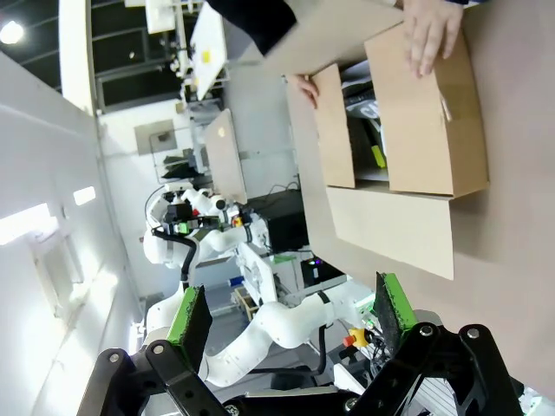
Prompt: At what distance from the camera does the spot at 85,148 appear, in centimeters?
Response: approximately 412.6 centimeters

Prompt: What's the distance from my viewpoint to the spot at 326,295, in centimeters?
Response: approximately 100.5 centimeters

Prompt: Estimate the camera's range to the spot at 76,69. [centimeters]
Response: approximately 392.5 centimeters

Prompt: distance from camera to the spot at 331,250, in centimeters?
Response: approximately 97.2 centimeters

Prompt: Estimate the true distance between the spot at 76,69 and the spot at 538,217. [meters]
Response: approximately 5.542 meters

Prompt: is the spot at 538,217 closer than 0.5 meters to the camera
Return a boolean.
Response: true

